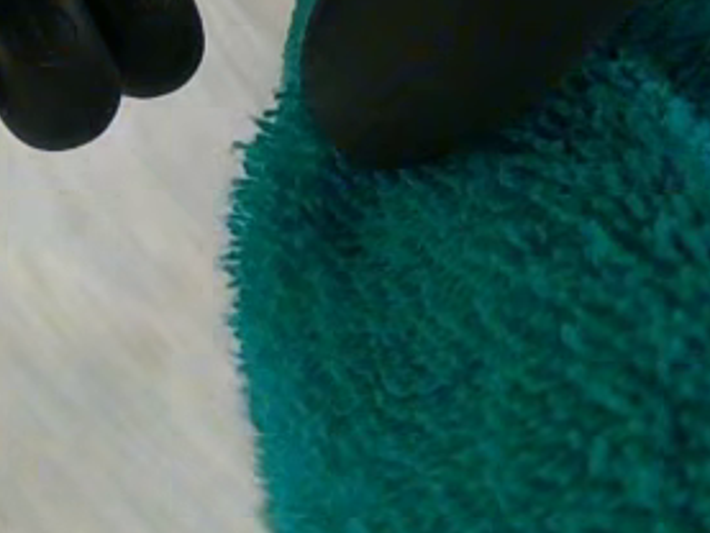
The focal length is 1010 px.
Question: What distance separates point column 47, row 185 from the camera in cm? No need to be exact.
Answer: 53 cm

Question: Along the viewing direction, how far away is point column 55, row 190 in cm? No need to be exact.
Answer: 53 cm

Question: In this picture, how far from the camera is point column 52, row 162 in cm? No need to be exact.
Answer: 53 cm

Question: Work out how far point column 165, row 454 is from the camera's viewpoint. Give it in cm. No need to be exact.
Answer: 53 cm

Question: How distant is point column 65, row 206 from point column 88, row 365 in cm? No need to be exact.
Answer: 9 cm

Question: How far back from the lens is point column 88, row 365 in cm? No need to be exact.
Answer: 52 cm

